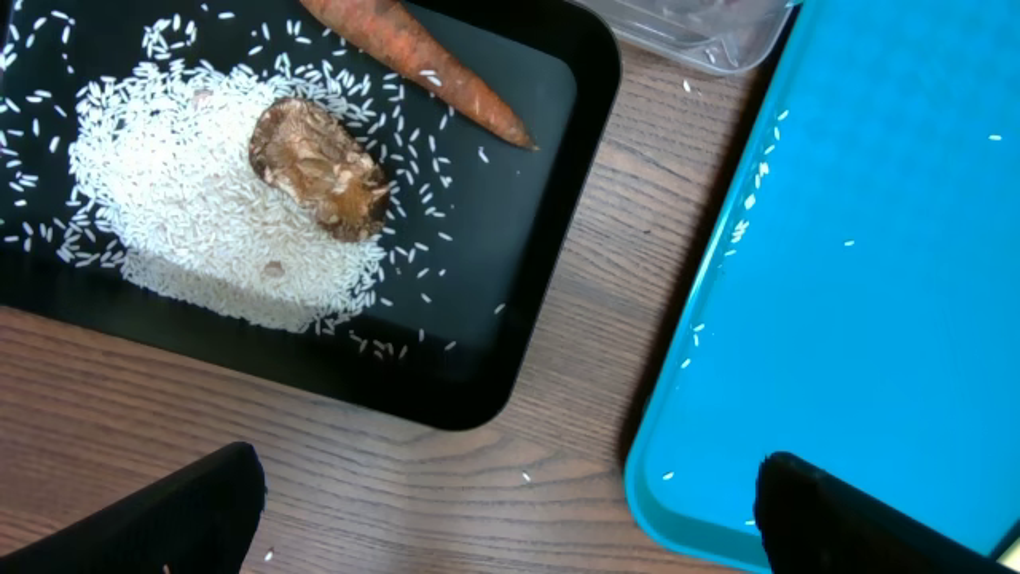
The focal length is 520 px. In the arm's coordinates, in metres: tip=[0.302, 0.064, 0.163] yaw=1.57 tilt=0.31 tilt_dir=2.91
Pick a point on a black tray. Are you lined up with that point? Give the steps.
Black tray: at (536, 47)
Going straight down, the gripper lands at: (483, 304)
Gap right in the image ≈ 0.024 m
Gap up in the image ≈ 0.123 m
Image right, in the arm's axes = (cos(yaw), sin(yaw)) = (cos(1.57), sin(1.57)) = (0.001, 1.000)
Image up, in the arm's axes = (-sin(yaw), cos(yaw)) = (-1.000, 0.001)
Move = gap right × image right + gap up × image up = 0.024 × (0.001, 1.000) + 0.123 × (-1.000, 0.001) = (-0.123, 0.024) m
New position = tip + move = (0.302, 0.064) + (-0.123, 0.024) = (0.179, 0.088) m
Distance to move = √((-0.123)² + 0.024²) = 0.125 m
Lined up (within 0.02 m)? 0.125 ≥ 0.02, so no
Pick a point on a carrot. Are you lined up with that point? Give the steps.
Carrot: at (376, 24)
Going straight down, the gripper lands at: (483, 304)
Gap right in the image ≈ -0.046 m
Gap up in the image ≈ 0.124 m
Image right, in the arm's axes = (cos(yaw), sin(yaw)) = (cos(1.57), sin(1.57)) = (0.001, 1.000)
Image up, in the arm's axes = (-sin(yaw), cos(yaw)) = (-1.000, 0.001)
Move = gap right × image right + gap up × image up = -0.046 × (0.001, 1.000) + 0.124 × (-1.000, 0.001) = (-0.124, -0.046) m
New position = tip + move = (0.302, 0.064) + (-0.124, -0.046) = (0.178, 0.018) m
Distance to move = √((-0.124)² + (-0.046)²) = 0.132 m
Lined up (within 0.02 m)? 0.132 ≥ 0.02, so no
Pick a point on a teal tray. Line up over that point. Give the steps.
Teal tray: at (840, 359)
Going straight down, the gripper lands at: (483, 304)
Gap right in the image ≈ 0.195 m
Gap up in the image ≈ -0.031 m
Image right, in the arm's axes = (cos(yaw), sin(yaw)) = (cos(1.57), sin(1.57)) = (0.001, 1.000)
Image up, in the arm's axes = (-sin(yaw), cos(yaw)) = (-1.000, 0.001)
Move = gap right × image right + gap up × image up = 0.195 × (0.001, 1.000) + (-0.031) × (-1.000, 0.001) = (0.031, 0.195) m
New position = tip + move = (0.302, 0.064) + (0.031, 0.195) = (0.333, 0.259) m
Distance to move = √(0.031² + 0.195²) = 0.197 m
Lined up before moving (within 0.02 m)? 0.197 ≥ 0.02, so no
